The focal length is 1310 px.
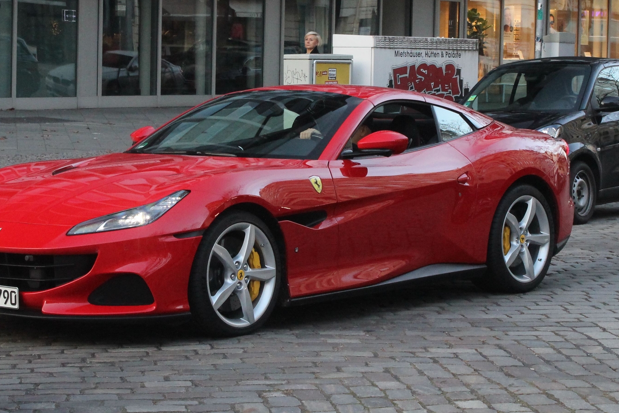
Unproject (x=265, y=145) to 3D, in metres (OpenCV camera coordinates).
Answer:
(-0.27, -0.38, 8.10)

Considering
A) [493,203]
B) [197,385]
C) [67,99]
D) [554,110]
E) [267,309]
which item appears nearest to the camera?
[197,385]

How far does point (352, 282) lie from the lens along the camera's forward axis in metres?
7.95

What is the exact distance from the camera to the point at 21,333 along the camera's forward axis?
7558 millimetres

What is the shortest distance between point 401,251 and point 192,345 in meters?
1.68

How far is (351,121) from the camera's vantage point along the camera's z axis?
27.3 ft

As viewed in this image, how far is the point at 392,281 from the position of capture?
8.20 m

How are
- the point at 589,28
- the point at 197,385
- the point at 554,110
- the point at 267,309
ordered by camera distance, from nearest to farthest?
the point at 197,385 → the point at 267,309 → the point at 554,110 → the point at 589,28

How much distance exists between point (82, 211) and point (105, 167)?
0.89m

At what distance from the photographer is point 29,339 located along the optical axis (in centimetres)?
738

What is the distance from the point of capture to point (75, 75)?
23.8m

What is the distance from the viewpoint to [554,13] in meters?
35.0

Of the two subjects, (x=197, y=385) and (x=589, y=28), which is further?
(x=589, y=28)

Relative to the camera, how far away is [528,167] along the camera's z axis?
9.20 metres

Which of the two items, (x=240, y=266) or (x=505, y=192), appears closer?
(x=240, y=266)

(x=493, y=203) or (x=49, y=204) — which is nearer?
(x=49, y=204)

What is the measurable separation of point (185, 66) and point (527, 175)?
56.3 feet

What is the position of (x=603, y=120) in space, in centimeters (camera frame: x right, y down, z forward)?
(300, -88, 1349)

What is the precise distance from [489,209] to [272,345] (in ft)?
7.51

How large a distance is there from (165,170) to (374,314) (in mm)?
1743

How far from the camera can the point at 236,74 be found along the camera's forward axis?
2685 cm

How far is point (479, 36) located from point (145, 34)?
10.4 m

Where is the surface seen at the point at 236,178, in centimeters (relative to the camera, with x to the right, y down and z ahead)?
(-41, -16, 738)
